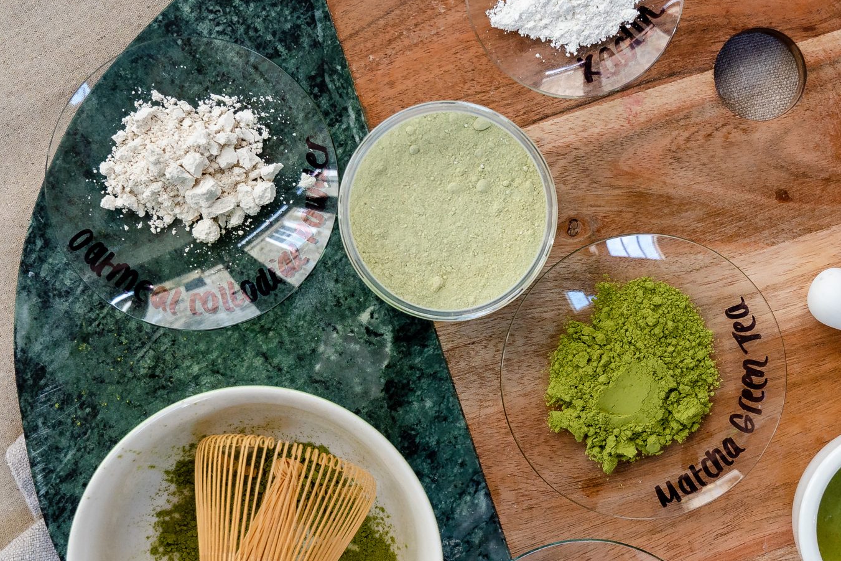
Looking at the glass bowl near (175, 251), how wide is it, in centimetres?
9.1 cm.
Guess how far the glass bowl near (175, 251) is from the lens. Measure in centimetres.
35.3 cm.
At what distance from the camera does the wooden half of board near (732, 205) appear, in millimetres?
363 mm.
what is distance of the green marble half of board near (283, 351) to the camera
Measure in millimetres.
360 mm.
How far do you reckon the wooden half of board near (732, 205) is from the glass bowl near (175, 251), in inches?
7.0 in.
